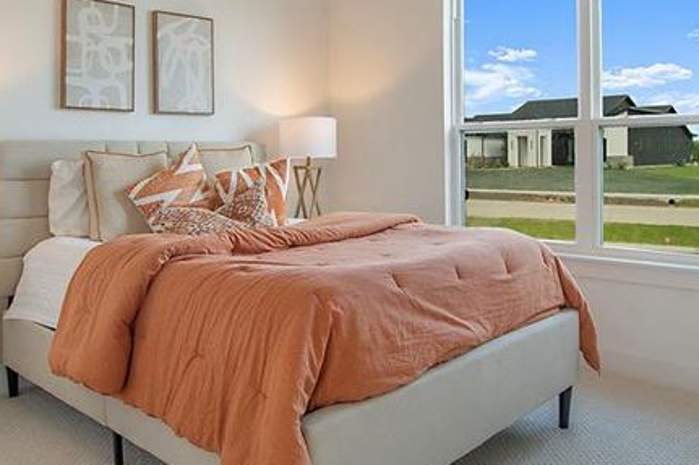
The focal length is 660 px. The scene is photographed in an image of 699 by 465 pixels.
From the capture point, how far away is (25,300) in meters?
2.99

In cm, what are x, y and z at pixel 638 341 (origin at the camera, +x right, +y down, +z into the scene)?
(145, 53, 335)

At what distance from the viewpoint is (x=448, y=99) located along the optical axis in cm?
407

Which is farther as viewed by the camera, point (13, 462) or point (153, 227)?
point (153, 227)

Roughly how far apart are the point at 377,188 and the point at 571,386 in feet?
6.75

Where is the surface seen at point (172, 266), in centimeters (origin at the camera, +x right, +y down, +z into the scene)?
(-57, 10, 218)

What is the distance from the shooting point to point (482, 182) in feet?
13.4

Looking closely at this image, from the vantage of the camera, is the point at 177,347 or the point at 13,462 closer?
the point at 177,347

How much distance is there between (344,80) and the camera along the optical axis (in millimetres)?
4582

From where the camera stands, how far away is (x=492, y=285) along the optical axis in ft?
7.80

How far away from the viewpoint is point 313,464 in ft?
5.58

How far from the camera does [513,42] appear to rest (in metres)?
3.82

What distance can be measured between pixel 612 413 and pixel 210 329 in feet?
6.21

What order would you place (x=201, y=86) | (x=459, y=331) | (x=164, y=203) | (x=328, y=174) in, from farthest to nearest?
(x=328, y=174) > (x=201, y=86) > (x=164, y=203) > (x=459, y=331)

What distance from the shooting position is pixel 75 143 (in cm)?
333

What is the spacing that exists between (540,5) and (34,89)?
9.11 feet

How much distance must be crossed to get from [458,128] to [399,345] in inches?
96.1

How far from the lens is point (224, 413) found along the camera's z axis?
186cm

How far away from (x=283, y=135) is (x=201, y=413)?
240 cm

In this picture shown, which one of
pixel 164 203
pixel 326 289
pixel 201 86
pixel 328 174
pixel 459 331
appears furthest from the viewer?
pixel 328 174

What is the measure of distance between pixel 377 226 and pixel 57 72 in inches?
72.2

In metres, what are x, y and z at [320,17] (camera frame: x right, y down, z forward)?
(-0.21, -1.55, 4.58)

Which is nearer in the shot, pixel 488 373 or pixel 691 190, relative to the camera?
pixel 488 373
